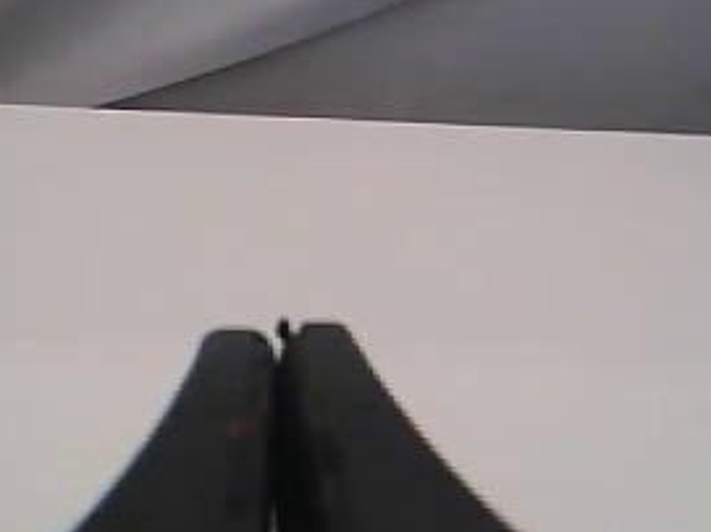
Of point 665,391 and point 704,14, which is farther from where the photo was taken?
point 704,14

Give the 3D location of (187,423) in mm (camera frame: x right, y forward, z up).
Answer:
(-12, 97, -12)

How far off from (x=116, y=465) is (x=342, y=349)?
344 millimetres

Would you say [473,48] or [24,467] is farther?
[473,48]

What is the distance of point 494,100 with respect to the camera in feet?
3.206

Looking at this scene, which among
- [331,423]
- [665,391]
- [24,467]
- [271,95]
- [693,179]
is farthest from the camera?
[271,95]

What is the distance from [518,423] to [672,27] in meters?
0.569

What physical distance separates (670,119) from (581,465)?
59.3cm

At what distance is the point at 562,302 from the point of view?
557 millimetres

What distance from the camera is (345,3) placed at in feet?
3.016

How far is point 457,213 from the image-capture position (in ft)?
2.024

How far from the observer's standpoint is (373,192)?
62.7 cm

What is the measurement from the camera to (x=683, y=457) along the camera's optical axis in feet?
1.560

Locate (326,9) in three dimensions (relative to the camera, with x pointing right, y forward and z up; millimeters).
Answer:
(-20, 919, 185)

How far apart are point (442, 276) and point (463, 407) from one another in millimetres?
90

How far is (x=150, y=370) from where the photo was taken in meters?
0.487

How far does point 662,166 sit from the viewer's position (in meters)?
0.683

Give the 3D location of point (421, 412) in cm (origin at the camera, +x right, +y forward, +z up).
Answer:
(2.3, 48.2, -5.3)

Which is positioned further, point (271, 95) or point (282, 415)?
point (271, 95)

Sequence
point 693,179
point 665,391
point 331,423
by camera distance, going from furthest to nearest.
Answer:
point 693,179 > point 665,391 > point 331,423

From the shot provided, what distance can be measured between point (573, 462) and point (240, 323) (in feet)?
0.458

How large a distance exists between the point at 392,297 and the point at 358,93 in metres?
0.436

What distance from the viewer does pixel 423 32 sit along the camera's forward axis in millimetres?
942
